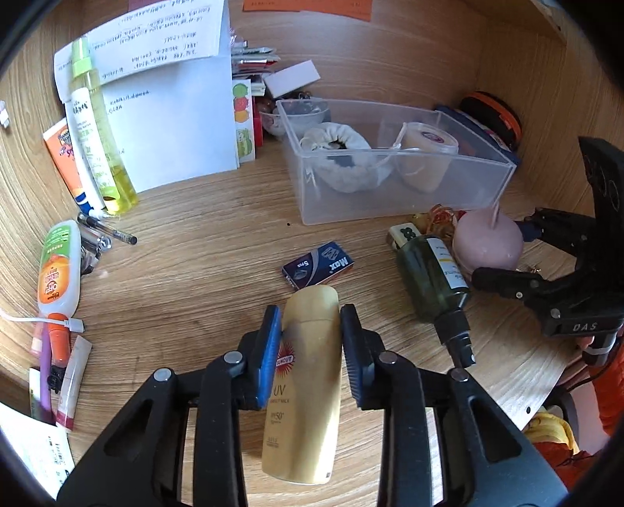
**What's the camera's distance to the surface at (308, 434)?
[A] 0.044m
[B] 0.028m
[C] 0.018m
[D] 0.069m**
[D]

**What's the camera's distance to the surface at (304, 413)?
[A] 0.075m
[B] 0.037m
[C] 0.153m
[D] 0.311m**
[A]

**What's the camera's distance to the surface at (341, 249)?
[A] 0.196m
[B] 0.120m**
[A]

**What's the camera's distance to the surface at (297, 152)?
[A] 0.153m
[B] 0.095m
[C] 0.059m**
[A]

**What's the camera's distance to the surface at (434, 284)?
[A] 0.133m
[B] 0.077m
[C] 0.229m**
[A]

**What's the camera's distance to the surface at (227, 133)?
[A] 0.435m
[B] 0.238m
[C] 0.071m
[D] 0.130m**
[B]

